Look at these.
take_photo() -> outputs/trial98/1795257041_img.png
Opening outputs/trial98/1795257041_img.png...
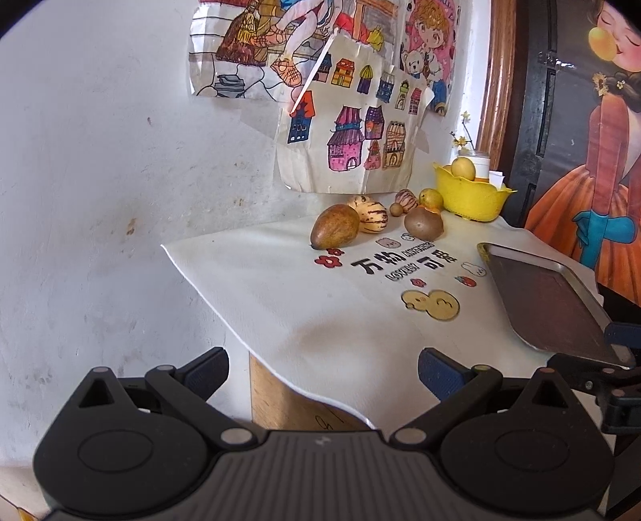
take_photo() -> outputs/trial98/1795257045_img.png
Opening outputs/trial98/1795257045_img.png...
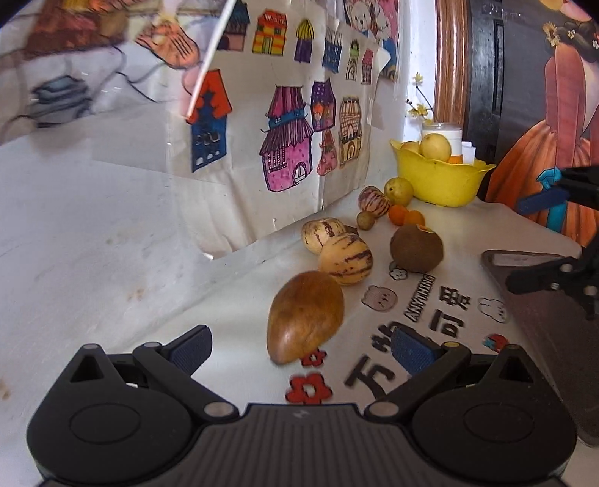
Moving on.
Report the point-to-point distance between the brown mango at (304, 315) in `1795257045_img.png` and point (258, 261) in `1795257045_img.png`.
13.3 cm
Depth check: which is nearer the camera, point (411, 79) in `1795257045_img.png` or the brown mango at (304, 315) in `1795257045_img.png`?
The brown mango at (304, 315) in `1795257045_img.png`
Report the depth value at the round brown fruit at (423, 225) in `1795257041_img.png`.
43.8 cm
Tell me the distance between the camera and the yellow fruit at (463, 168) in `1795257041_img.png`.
55.1 cm
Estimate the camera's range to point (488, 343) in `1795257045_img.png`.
20.1 cm
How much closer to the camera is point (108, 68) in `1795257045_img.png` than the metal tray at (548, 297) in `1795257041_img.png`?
21.7 cm
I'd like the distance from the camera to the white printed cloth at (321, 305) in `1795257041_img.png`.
26.4 cm
